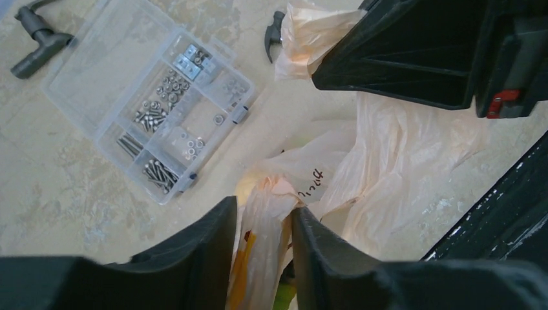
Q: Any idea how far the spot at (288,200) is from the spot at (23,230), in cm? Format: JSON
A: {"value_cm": 50.5}
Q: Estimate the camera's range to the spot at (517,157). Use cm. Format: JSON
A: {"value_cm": 34.7}
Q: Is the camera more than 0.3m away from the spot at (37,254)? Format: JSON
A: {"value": true}
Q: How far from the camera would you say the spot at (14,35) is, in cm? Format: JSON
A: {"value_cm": 42.9}
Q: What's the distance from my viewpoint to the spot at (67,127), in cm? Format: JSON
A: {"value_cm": 41.8}
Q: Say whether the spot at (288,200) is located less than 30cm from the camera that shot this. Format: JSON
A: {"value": true}
